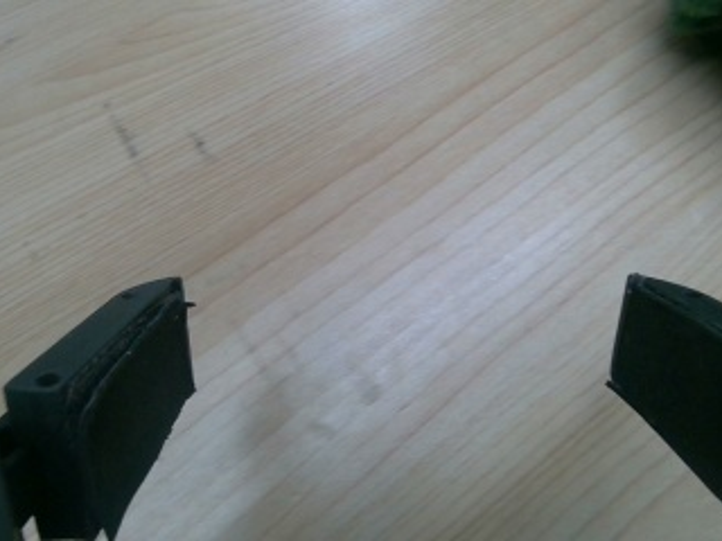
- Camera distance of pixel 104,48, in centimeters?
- 18.6 centimeters
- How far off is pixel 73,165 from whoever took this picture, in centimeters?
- 16.4 centimeters
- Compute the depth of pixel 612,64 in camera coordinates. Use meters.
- 0.175 meters
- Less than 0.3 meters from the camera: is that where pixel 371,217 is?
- yes
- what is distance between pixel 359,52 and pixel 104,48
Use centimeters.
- 9.9 centimeters
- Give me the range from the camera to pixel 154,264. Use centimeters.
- 14.9 centimeters
